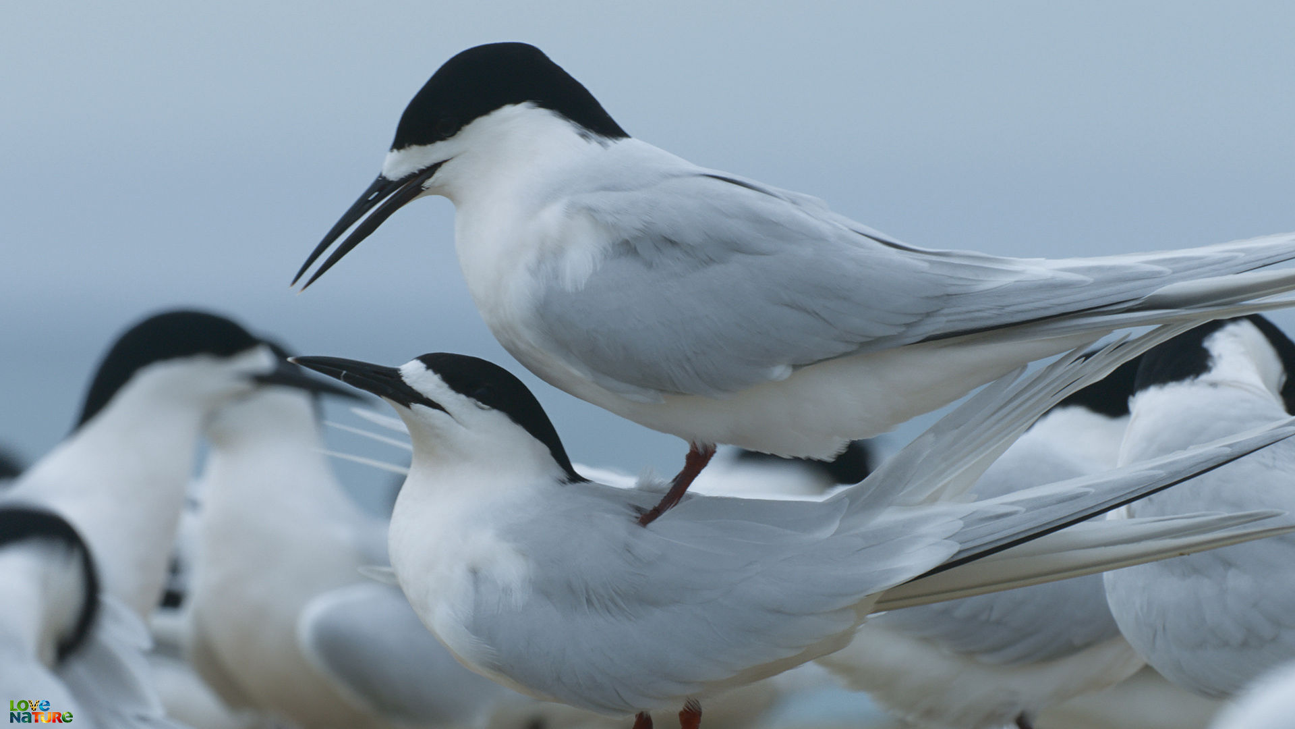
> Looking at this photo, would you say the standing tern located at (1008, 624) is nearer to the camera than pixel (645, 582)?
no
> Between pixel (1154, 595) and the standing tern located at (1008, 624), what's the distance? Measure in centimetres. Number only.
5.2
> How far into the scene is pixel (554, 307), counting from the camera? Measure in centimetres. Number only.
42.2
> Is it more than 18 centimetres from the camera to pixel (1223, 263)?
yes
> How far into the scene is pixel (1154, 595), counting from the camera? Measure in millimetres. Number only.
560
